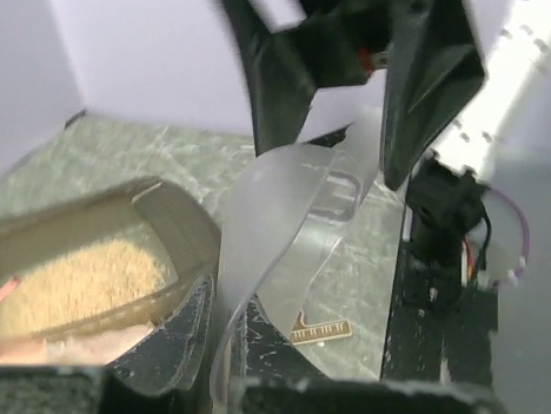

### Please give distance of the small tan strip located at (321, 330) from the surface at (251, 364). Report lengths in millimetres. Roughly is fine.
approx 496 millimeters

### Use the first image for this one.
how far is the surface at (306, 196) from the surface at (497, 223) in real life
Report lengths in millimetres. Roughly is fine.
Around 624 millimeters, point to point.

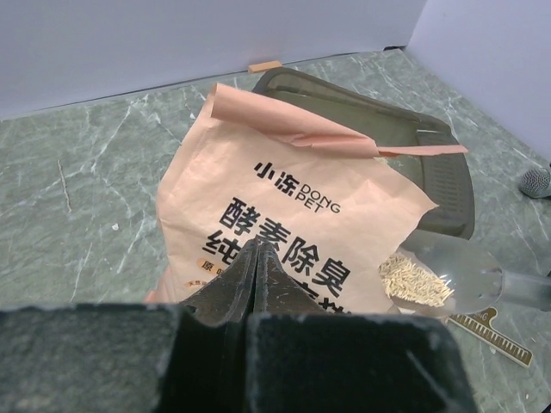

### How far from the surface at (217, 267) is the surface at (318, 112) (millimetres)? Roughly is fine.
The distance is about 426 millimeters.

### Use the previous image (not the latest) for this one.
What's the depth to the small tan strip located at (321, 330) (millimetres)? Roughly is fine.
Maybe 557 millimeters.

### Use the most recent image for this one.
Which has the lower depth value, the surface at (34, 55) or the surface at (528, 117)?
the surface at (34, 55)

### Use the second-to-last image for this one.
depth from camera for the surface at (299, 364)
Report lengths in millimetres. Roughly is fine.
The camera is 81 millimeters from the surface at (299, 364).

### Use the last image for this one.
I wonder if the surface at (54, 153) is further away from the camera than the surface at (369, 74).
No

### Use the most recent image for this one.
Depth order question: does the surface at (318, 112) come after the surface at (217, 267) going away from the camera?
Yes

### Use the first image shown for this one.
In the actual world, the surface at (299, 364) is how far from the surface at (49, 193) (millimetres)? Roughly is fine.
Just about 826 millimeters.

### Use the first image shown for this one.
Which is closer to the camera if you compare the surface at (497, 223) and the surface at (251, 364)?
The surface at (251, 364) is closer.

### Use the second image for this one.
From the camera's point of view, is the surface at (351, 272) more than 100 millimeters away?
Yes

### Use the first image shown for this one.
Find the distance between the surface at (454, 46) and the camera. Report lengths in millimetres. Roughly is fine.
The depth is 233 millimeters.

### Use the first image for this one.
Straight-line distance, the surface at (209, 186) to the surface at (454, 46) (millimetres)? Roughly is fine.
Close to 596 millimeters.

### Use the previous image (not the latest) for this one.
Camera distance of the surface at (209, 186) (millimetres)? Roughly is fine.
It's about 792 millimeters away.

